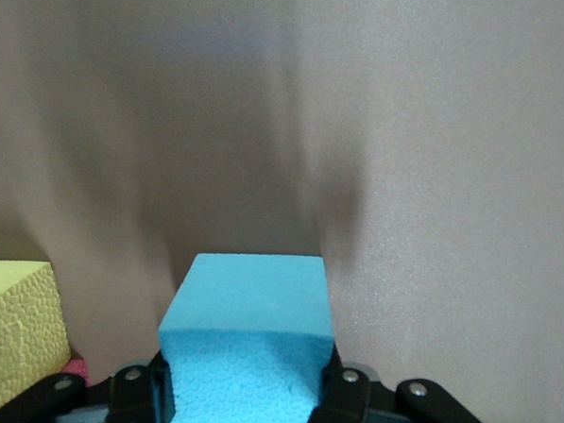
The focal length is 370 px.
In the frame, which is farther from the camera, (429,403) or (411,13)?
(411,13)

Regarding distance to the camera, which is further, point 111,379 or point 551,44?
point 551,44

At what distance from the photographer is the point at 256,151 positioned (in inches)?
6.37

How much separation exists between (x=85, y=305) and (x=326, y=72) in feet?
0.542

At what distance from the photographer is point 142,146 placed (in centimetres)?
16.4

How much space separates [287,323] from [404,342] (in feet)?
0.297

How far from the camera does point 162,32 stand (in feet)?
0.497

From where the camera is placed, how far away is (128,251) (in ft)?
0.585

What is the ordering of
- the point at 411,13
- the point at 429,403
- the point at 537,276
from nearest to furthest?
the point at 429,403 → the point at 411,13 → the point at 537,276

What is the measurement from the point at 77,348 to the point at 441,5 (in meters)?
0.238

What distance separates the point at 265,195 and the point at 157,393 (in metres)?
0.089

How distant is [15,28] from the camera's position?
0.154 m

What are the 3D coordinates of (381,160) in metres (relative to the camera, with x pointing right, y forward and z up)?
(0.043, 0.160, 0.022)

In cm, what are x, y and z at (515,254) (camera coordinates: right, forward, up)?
(10.6, 16.7, -2.0)

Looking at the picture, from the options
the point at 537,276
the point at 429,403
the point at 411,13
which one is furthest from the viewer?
the point at 537,276

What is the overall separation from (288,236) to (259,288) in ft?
0.122

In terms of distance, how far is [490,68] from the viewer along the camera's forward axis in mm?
148

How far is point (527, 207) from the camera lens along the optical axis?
161mm

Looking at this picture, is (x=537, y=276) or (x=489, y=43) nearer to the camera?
(x=489, y=43)

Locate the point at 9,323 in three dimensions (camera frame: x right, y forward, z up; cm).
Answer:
(-11.7, 15.4, -4.8)

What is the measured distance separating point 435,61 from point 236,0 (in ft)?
0.274

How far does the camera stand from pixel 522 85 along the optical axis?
149 millimetres

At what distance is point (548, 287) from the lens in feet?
0.557
